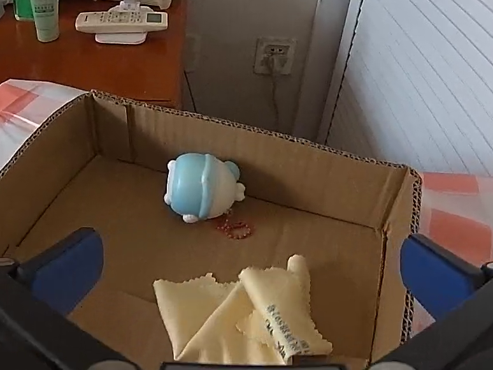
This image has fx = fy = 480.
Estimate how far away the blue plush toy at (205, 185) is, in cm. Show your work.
Real span ≈ 4.5 cm
Edge pixels: (205, 154), (205, 220)
Apparent span = 220 - 154 = 66 px
Depth = focal length × real span / apparent span = 480 × 4.5 / 66 = 32.7 cm
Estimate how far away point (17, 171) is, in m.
0.282
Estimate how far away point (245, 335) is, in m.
0.250
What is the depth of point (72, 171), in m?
0.348
